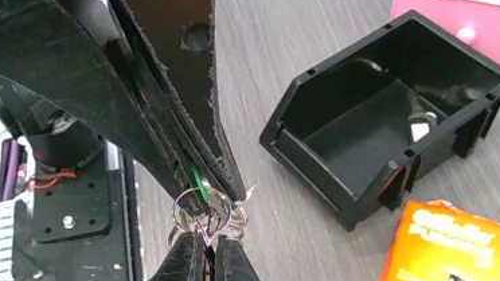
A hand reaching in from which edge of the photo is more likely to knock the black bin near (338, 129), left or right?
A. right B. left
A.
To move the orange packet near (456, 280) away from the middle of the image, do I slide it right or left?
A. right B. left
A.
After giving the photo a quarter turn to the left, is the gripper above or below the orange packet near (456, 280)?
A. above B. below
B.
